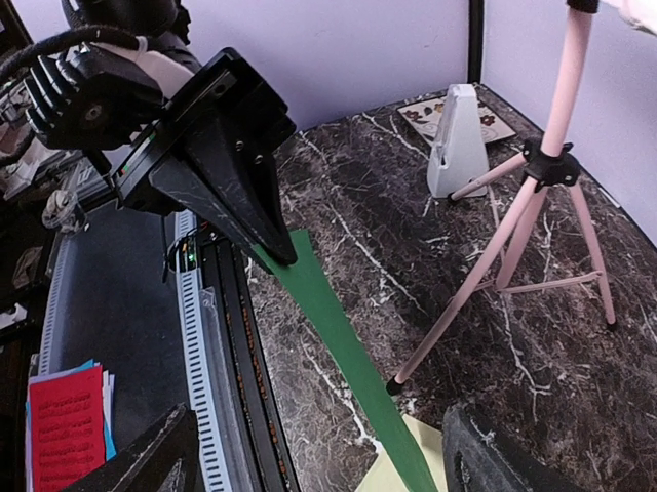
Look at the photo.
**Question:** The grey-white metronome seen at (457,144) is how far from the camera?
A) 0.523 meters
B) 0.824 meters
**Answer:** A

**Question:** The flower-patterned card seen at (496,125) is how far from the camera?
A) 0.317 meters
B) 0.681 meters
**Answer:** B

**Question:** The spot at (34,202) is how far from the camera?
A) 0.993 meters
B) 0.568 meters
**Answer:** A

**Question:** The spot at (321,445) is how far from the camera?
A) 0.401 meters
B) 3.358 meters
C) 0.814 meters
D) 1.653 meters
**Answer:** A

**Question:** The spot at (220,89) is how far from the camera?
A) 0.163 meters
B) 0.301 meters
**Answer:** A

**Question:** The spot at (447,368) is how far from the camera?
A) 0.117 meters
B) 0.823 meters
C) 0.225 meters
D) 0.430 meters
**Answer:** D

